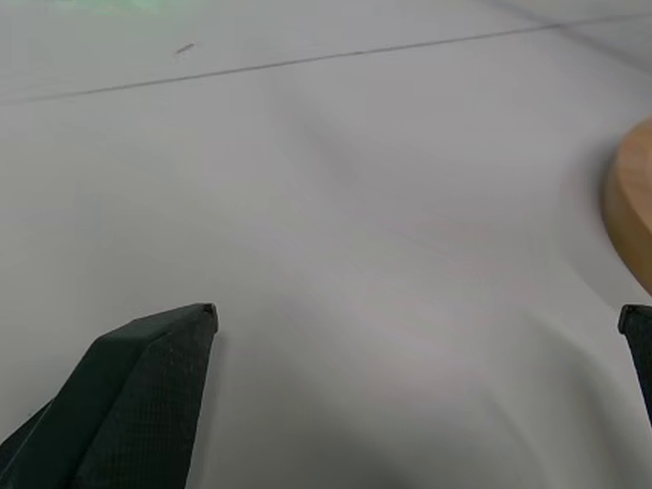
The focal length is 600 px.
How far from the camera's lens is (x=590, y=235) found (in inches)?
6.90

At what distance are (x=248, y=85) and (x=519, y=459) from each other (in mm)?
164

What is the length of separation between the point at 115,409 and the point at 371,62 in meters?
0.208

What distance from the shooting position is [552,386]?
12.8 cm

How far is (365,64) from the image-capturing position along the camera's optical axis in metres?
0.246

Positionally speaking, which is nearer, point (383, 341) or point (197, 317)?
point (197, 317)

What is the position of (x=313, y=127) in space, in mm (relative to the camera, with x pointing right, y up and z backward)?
(-4, 39, -205)

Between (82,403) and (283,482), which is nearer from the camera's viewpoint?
(82,403)

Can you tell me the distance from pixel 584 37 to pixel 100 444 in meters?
0.294

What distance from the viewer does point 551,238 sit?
0.571 ft

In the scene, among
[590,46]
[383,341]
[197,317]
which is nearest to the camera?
[197,317]

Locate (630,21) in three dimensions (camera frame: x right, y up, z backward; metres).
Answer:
(0.160, 0.117, -0.308)

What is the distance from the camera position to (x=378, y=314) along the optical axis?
5.53 inches

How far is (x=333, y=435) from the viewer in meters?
0.115

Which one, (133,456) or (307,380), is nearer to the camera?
(133,456)

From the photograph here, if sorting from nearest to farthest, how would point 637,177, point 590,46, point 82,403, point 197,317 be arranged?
point 82,403
point 197,317
point 637,177
point 590,46

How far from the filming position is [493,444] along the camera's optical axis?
0.379 ft

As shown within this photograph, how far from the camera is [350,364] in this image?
12.8cm

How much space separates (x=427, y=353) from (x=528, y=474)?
0.034 m

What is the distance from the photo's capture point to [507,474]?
0.364 ft

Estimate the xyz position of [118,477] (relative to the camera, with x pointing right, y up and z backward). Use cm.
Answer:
(-2.3, -2.6, -6.5)

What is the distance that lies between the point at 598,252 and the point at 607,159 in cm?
5.4

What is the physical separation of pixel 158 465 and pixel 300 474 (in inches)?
1.53
